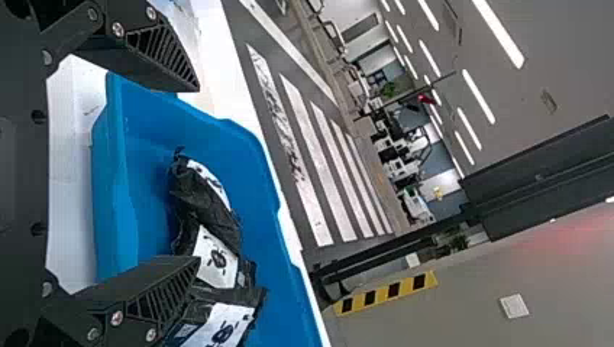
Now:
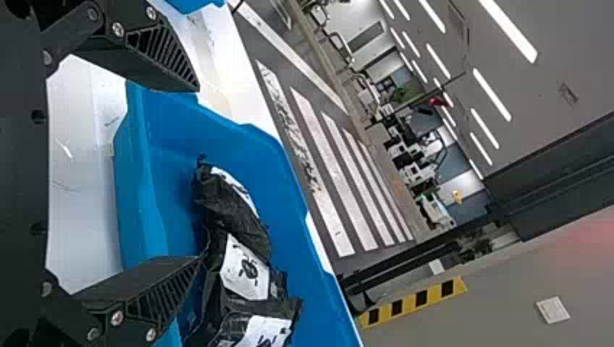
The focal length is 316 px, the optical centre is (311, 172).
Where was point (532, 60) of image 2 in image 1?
[518, 65]
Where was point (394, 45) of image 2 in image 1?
[388, 38]
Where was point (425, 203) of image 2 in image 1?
[406, 198]
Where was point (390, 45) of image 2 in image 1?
[384, 38]
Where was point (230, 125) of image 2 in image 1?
[208, 119]
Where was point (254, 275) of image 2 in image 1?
[222, 265]
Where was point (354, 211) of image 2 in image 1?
[335, 203]
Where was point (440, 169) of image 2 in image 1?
[424, 166]
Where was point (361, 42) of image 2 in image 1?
[355, 33]
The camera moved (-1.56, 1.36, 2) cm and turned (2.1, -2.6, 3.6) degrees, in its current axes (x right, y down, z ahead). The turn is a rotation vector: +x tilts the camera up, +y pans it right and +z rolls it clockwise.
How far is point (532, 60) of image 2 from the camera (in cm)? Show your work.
Match in image 1: (518, 65)
Lens distortion: small
Without the rotation = (518, 65) rotated by (-2.1, 2.6, -3.6) degrees = (529, 61)
Shift in x = 529 - 532 = -3 px, too small to triangulate
Depth ≈ 389.8 cm
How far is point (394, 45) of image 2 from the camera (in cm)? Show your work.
Match in image 1: (388, 38)
Lens distortion: small
Without the rotation = (388, 38) rotated by (-2.1, 2.6, -3.6) degrees = (394, 45)
Shift in x = 394 - 394 = 0 px, too small to triangulate
Depth ≈ 874.4 cm
